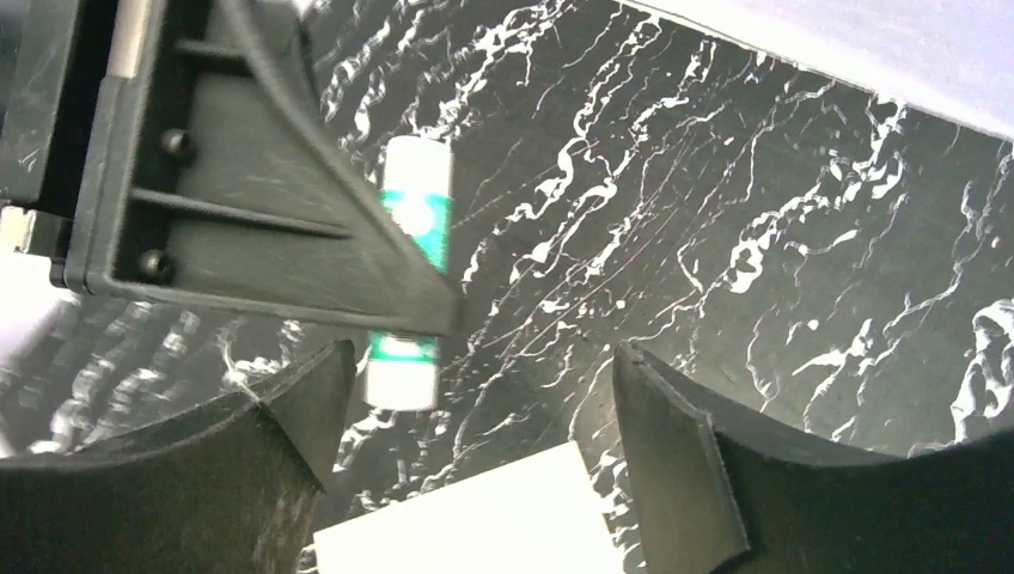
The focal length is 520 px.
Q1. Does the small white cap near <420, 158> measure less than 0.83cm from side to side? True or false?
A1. false

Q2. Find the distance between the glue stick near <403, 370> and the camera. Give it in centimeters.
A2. 13.9

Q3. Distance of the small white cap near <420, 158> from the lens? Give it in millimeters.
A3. 143

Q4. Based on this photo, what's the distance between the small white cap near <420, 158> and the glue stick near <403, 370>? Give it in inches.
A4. 2.3

